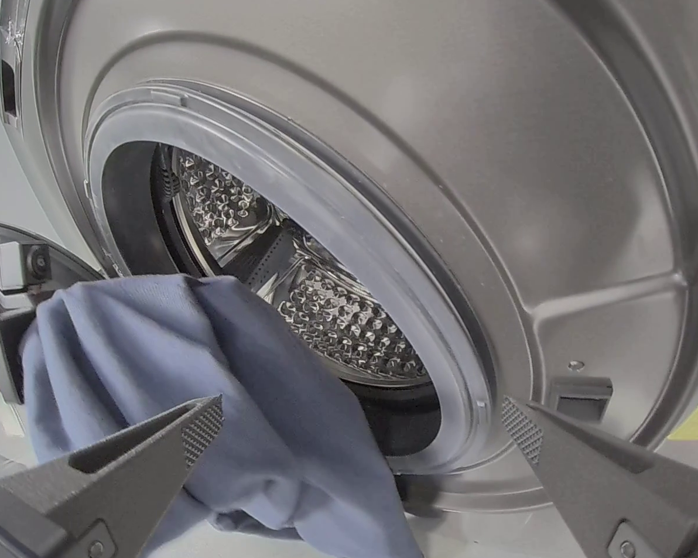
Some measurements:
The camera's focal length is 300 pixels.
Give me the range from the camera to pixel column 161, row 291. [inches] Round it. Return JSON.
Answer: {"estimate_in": 6}
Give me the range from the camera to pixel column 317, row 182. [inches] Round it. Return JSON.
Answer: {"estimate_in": 3}
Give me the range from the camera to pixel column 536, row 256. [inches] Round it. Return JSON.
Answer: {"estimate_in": 3}
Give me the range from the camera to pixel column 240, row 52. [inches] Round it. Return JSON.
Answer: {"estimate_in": 3}
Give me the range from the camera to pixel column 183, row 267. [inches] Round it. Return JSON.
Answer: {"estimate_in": 12}
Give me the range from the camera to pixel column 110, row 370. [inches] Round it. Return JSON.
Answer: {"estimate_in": 5}
